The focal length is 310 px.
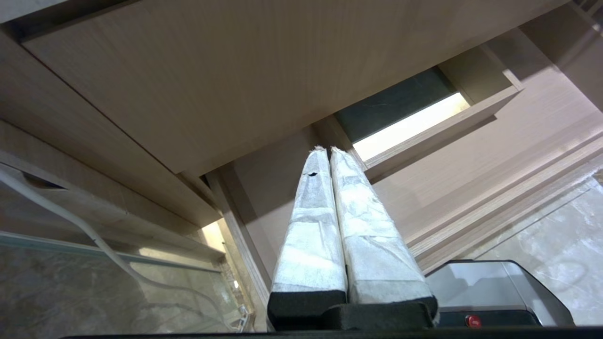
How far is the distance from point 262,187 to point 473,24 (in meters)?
0.499

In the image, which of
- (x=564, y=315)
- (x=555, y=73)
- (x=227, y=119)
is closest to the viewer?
(x=227, y=119)

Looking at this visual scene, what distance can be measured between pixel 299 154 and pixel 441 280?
41.2cm

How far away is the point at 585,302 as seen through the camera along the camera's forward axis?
0.789m

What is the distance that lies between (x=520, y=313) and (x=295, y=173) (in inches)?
21.64

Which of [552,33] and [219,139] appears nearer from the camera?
[219,139]

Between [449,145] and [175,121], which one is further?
[449,145]

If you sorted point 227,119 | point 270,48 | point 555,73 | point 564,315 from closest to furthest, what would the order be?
point 270,48, point 227,119, point 564,315, point 555,73

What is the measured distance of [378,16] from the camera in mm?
359

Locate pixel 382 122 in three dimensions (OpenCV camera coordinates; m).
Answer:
(0.203, -0.131, 0.764)

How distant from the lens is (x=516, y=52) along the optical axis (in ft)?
2.684

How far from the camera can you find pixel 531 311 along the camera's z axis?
2.036 feet

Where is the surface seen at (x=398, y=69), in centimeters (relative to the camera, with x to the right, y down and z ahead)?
(15.7, -16.9, 49.1)

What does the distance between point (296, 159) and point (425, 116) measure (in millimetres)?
341

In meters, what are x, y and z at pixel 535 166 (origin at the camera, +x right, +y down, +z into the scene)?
(0.549, -0.021, 0.713)

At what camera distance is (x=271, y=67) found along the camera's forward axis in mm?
349

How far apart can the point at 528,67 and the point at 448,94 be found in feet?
0.764

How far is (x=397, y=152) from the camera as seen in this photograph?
1.990 ft

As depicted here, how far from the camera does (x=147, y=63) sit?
10.63 inches

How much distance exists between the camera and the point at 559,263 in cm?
81.2

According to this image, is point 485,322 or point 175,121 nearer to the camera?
point 175,121

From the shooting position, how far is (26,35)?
0.216 metres

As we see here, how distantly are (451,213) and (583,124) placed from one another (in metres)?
0.416
